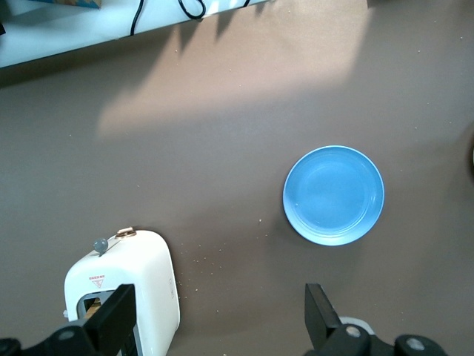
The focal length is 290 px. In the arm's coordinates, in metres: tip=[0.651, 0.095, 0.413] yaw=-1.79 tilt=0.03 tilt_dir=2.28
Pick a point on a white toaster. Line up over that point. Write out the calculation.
White toaster: at (145, 282)
Going straight down, the gripper lands at: (238, 188)
Gap right in the picture ≈ -0.144 m
Gap up in the picture ≈ -0.123 m
Picture right, in the arm's axes = (cos(yaw), sin(yaw)) = (cos(-1.79), sin(-1.79)) = (-0.217, -0.976)
Picture up, in the arm's axes = (-sin(yaw), cos(yaw)) = (0.976, -0.217)
Move = gap right × picture right + gap up × picture up = -0.144 × (-0.217, -0.976) + (-0.123) × (0.976, -0.217) = (-0.089, 0.167) m
Target = tip + move = (0.651, 0.095) + (-0.089, 0.167) = (0.562, 0.262) m
Length of the move = √((-0.089)² + 0.167²) = 0.189 m
Already lined up (within 0.02 m)? 0.189 ≥ 0.02, so no
